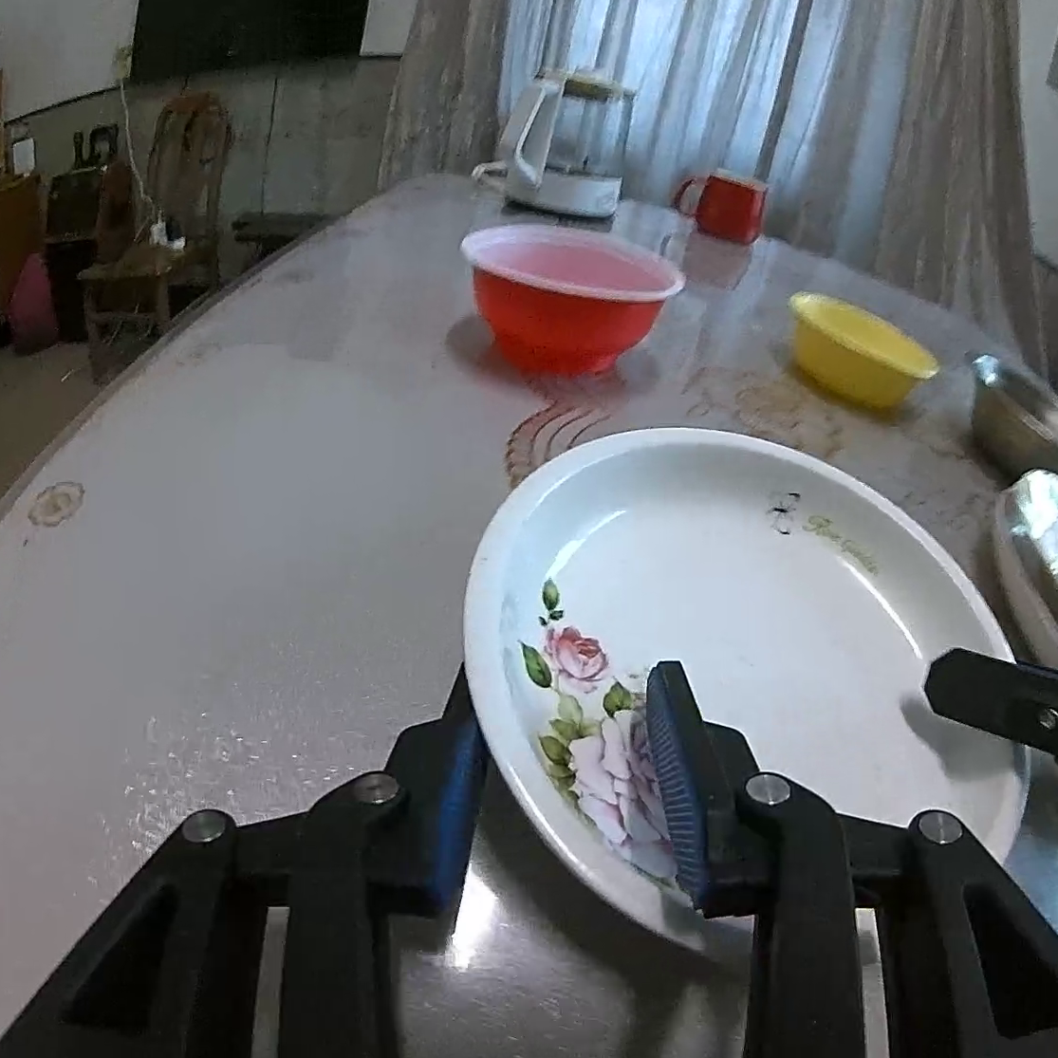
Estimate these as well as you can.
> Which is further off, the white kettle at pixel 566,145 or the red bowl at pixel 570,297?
The white kettle is further.
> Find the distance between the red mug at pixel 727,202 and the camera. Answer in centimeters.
Its depth is about 65.3 cm.
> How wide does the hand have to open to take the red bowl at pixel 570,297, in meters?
Probably around 0.093 m.
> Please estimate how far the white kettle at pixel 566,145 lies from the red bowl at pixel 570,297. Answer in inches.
Close to 17.0 in.
